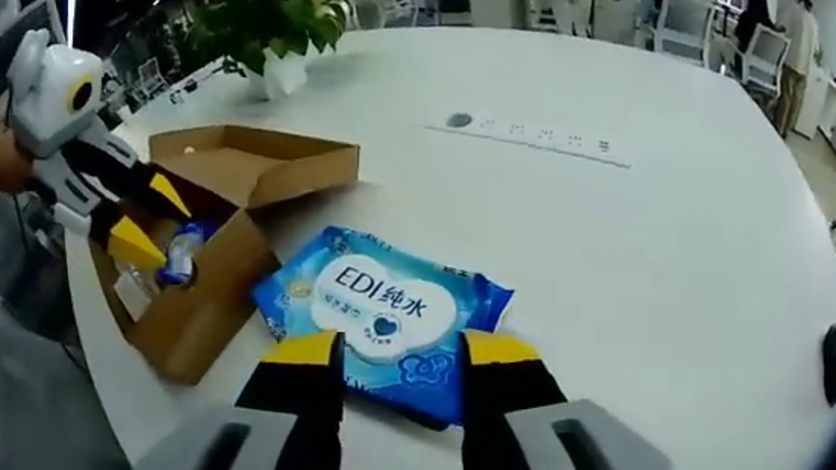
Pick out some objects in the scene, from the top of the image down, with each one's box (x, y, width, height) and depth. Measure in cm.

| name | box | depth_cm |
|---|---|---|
| office chair | [133, 58, 37, 45] | 357.2 |
| white power strip | [427, 112, 205, 56] | 38.2 |
| brown cardboard box | [92, 126, 267, 259] | 35.1 |
| small blue white package | [156, 221, 64, 66] | 25.9 |
| small blue white package | [253, 226, 259, 199] | 20.1 |

